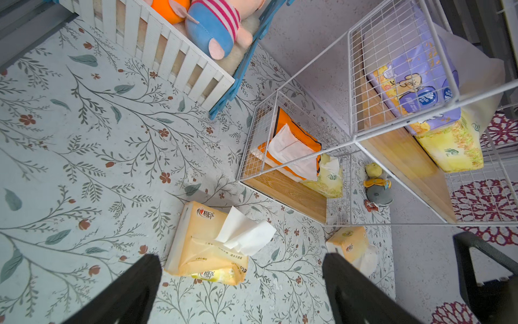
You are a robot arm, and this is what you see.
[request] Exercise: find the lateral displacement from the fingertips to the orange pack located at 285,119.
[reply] 8.0 cm to the right
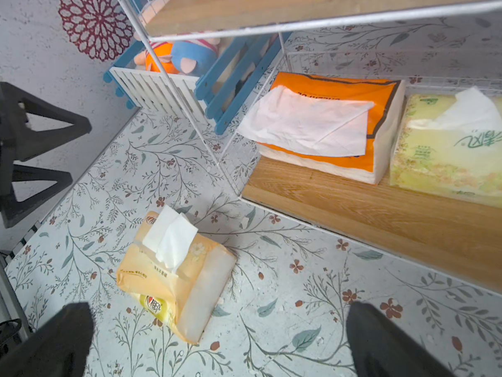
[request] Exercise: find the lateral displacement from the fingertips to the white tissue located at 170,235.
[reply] 5.3 cm to the left
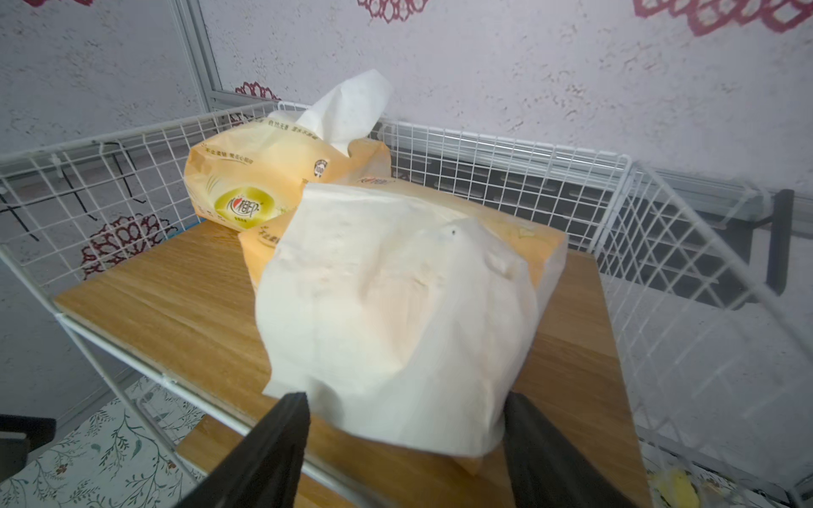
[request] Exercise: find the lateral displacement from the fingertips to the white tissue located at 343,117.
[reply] 4.7 cm to the left
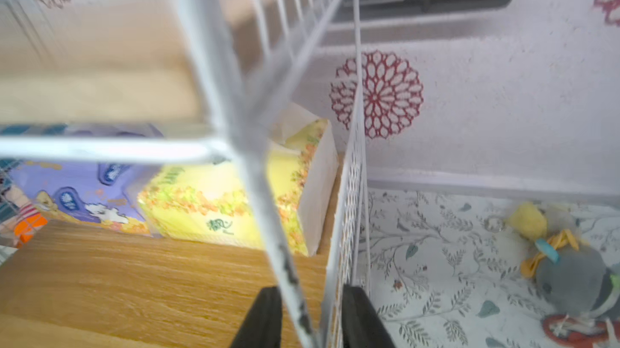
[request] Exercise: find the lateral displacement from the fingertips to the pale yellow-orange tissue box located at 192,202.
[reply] 8.0 cm to the left
